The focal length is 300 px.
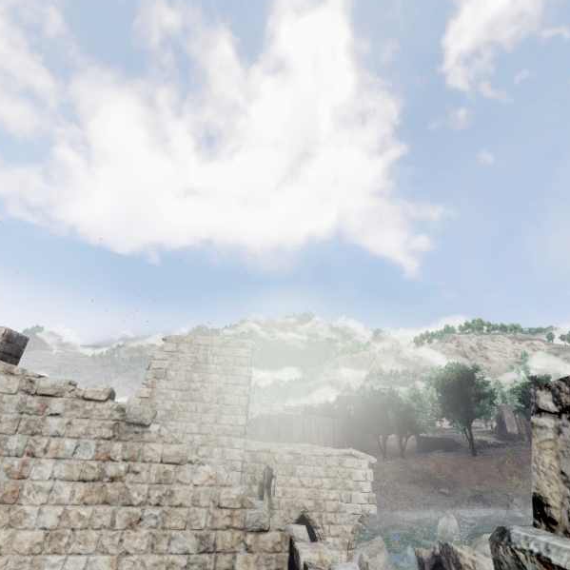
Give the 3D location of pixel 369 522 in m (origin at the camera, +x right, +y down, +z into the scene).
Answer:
(8.04, 22.99, 29.53)

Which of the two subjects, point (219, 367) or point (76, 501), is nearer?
point (76, 501)

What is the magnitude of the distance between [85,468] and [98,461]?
0.31 metres

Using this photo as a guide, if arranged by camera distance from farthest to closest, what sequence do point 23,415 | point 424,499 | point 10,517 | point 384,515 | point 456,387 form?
point 456,387
point 424,499
point 384,515
point 23,415
point 10,517

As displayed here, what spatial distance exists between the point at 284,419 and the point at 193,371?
97.6ft

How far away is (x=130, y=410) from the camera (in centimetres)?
840

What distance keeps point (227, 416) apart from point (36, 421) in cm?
704

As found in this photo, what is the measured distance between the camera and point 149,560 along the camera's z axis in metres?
7.31

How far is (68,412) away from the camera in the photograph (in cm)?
809

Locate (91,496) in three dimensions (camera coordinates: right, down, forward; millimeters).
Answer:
(-4840, 5320, 7504)

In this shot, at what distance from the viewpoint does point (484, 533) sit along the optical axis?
25.2m

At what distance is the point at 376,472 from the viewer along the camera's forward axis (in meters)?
39.1

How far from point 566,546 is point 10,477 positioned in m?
10.5

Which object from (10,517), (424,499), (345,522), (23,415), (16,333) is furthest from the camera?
(424,499)

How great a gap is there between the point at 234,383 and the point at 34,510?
7625 mm

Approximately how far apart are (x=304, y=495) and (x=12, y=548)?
10.1 meters

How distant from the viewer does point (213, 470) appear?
8429 mm

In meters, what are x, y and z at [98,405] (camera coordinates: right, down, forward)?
(-5.19, 3.40, 8.32)

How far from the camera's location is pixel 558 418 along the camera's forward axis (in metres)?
1.65

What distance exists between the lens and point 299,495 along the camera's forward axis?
13.3 metres

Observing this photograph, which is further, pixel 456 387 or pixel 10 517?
pixel 456 387

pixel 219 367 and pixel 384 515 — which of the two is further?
pixel 384 515

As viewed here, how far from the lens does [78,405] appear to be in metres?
8.21
